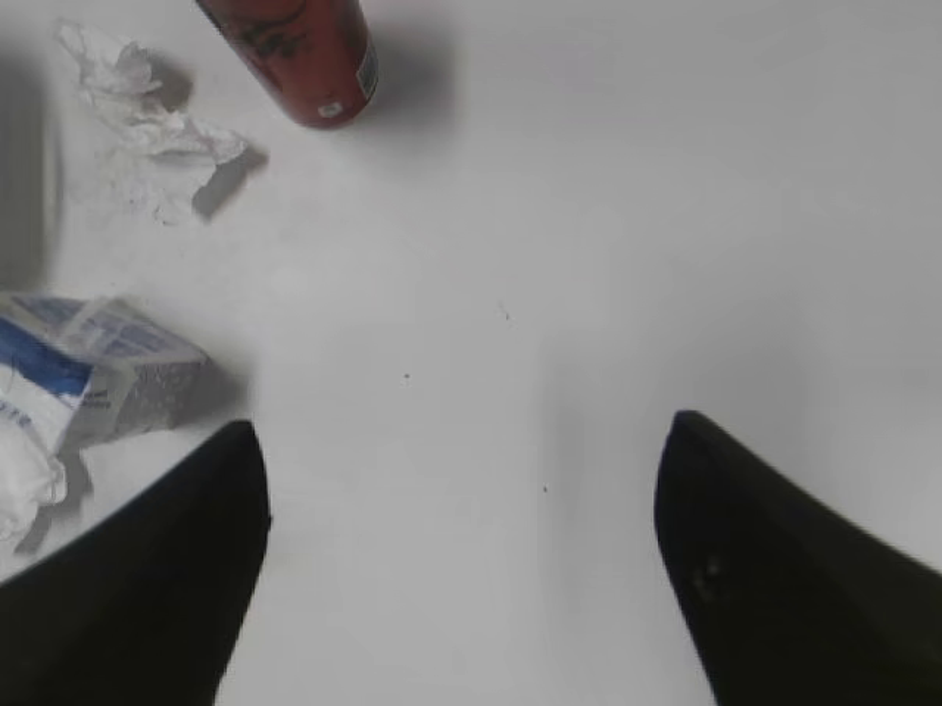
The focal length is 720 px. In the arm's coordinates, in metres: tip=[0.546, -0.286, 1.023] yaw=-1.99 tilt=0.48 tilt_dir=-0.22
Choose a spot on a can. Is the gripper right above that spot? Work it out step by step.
Can: pixel (309, 50)
Going straight down, the gripper lands at: (507, 397)
Gap right in the picture ≈ -0.071 m
Gap up in the picture ≈ 0.138 m
Picture right, in the arm's axes = (cos(yaw), sin(yaw)) = (cos(-1.99), sin(-1.99)) = (-0.407, -0.913)
Picture up, in the arm's axes = (-sin(yaw), cos(yaw)) = (0.913, -0.407)
Move = gap right × picture right + gap up × picture up = -0.071 × (-0.407, -0.913) + 0.138 × (0.913, -0.407) = (0.155, 0.009) m
Goal = tip + move = (0.546, -0.286) + (0.155, 0.009) = (0.701, -0.277) m
Distance to move = √(0.155² + 0.009²) = 0.155 m
Lined up (within 0.02 m)? 0.155 ≥ 0.02, so no
